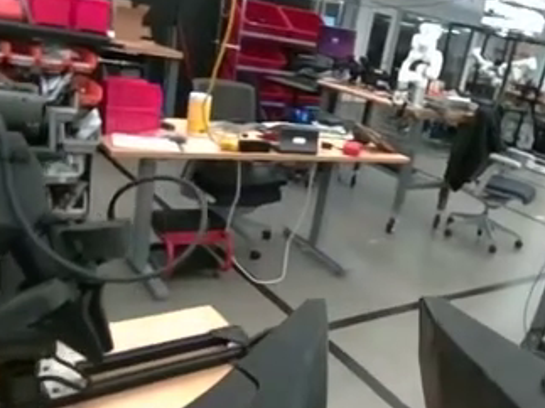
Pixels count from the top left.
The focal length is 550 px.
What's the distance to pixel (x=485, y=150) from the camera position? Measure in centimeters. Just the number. 397.8
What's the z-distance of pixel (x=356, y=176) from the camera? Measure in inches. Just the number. 215.3
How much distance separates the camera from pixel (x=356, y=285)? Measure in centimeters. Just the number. 323.4
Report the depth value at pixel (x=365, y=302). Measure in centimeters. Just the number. 304.2
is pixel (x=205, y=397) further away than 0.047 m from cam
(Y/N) Y.
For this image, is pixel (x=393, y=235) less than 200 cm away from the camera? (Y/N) N.
